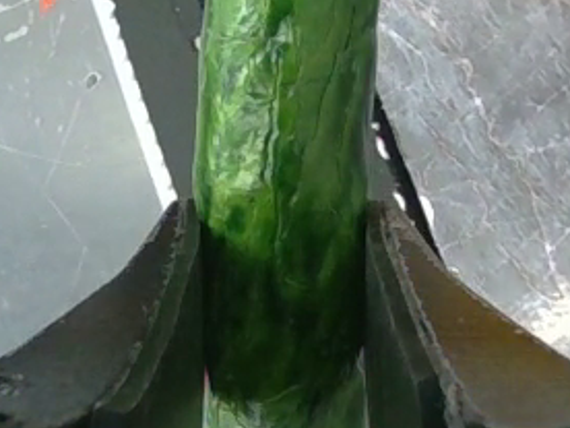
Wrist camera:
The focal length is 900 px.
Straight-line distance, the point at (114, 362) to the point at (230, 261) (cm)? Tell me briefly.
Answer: 4.7 centimeters or so.
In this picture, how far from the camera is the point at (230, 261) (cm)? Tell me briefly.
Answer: About 12.8 centimeters.
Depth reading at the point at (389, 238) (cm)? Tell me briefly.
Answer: Roughly 12.0 centimeters.
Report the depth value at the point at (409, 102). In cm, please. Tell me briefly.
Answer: Approximately 32.8 centimeters.
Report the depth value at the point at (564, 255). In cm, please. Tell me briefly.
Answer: Somewhere near 30.1 centimeters.
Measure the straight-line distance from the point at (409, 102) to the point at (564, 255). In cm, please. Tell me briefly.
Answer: My estimate is 7.7 centimeters.
